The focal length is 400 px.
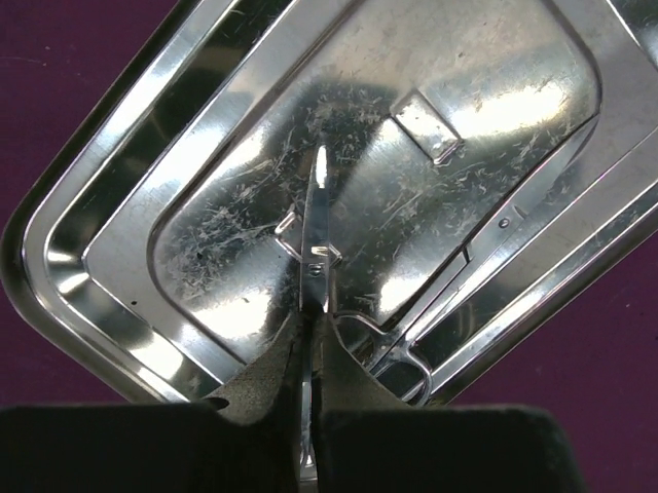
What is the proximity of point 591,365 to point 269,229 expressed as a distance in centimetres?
14.3

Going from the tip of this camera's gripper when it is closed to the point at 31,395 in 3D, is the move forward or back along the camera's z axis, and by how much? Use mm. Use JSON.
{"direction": "forward", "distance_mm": 23}

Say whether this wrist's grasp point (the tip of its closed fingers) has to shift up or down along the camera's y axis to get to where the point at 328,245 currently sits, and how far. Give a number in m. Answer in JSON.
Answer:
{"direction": "up", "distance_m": 0.026}

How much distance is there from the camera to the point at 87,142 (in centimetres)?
14.2

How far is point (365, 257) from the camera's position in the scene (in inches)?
5.99

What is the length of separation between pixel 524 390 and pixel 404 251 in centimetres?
8.1

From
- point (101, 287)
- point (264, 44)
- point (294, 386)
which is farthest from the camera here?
point (101, 287)

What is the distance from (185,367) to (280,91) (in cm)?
11.5

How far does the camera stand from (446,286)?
155 millimetres

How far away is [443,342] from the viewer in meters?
0.16

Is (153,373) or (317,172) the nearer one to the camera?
(317,172)

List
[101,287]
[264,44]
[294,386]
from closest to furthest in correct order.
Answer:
[294,386], [264,44], [101,287]

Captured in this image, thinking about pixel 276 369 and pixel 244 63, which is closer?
pixel 276 369

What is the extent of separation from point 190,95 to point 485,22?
10.2 centimetres

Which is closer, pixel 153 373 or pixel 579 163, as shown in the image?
pixel 579 163

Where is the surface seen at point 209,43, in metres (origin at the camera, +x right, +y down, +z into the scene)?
(-0.042, -0.069, 0.133)

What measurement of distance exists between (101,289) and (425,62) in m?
0.15

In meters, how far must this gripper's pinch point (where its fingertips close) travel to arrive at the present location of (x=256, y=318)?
0.03

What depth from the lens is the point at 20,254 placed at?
153mm

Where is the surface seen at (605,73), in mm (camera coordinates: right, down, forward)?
(91, -60, 134)

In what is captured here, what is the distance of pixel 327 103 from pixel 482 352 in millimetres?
114

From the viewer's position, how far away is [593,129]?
139mm

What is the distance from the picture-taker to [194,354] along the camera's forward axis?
164 mm

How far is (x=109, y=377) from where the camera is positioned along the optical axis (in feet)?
0.54

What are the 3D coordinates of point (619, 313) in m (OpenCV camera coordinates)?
(0.113, 0.026, 0.158)

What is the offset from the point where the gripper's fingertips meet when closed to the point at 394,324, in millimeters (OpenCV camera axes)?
(31, 5, 11)

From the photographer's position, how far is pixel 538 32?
0.430 feet
